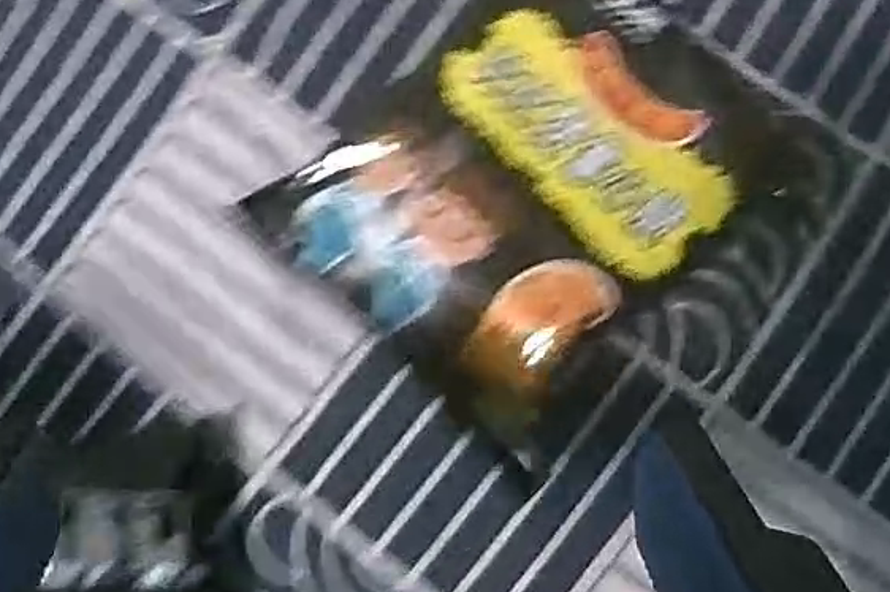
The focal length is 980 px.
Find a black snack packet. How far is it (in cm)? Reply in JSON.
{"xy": [536, 185], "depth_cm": 19.8}
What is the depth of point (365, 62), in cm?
23.6
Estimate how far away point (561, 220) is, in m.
0.19
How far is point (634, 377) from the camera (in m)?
0.21
